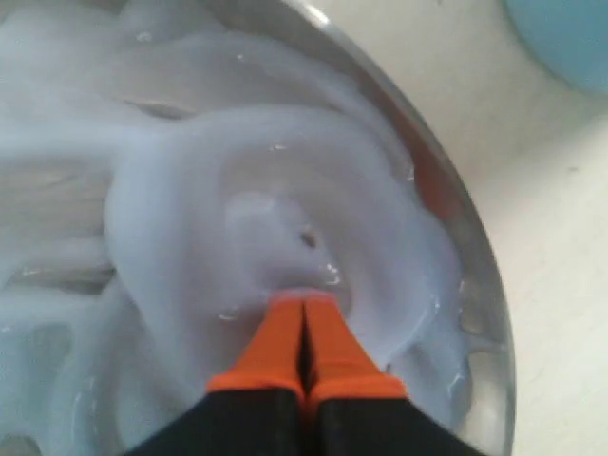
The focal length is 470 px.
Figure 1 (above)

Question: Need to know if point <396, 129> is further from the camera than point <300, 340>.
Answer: yes

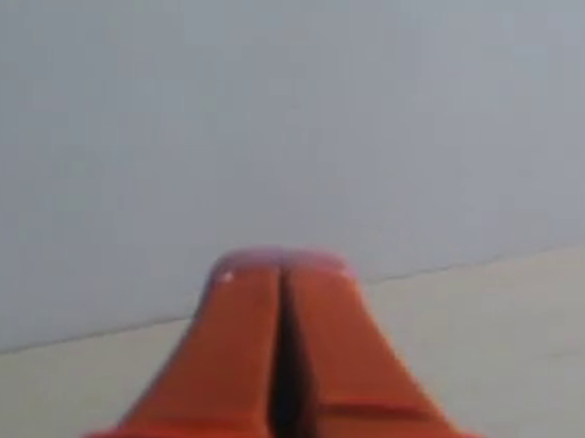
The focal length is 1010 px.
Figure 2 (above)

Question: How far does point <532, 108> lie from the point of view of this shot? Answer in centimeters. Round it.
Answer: 88

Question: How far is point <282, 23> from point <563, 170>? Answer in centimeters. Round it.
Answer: 34

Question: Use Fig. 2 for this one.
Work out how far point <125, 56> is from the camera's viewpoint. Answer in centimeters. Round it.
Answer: 69

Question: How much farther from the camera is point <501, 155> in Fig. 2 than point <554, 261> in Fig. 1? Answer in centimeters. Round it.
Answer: 75

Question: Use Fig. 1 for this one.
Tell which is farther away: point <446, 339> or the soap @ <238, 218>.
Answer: point <446, 339>

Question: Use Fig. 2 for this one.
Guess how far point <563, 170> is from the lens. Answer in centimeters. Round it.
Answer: 94

